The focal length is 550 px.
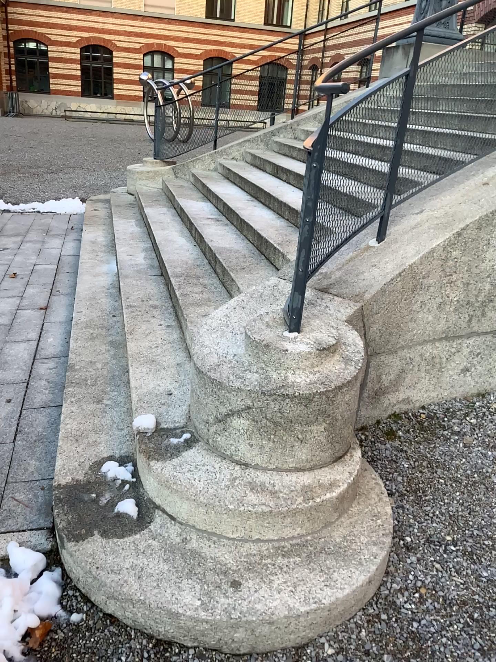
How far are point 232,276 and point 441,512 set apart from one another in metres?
1.81

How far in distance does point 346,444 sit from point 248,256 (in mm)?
1918

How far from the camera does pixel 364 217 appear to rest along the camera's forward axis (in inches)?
106

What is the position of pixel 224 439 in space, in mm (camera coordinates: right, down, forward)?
(-84, 439, 2074)

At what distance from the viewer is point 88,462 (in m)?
2.26

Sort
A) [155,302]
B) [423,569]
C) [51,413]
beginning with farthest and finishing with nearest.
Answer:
[155,302], [51,413], [423,569]

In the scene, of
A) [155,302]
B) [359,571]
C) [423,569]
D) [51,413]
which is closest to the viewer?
[359,571]

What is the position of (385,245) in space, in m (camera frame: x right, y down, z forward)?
(0.70, -0.40, 2.79)

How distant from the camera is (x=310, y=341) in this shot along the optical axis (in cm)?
206

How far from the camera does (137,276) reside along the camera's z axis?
411 cm

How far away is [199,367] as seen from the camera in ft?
7.04

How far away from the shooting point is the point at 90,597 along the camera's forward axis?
181 cm

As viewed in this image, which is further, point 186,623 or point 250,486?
point 250,486

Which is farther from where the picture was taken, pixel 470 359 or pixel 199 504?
pixel 470 359

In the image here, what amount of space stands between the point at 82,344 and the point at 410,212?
2.07m

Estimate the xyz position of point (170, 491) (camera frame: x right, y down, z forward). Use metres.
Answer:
(-0.28, 0.60, 1.97)

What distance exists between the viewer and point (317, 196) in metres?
2.46

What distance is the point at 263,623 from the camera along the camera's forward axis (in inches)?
65.1

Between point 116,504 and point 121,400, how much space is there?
75cm

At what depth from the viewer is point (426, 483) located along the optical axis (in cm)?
246

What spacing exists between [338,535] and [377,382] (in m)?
1.04

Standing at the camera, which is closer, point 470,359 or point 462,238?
point 462,238

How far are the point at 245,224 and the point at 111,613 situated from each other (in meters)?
3.12
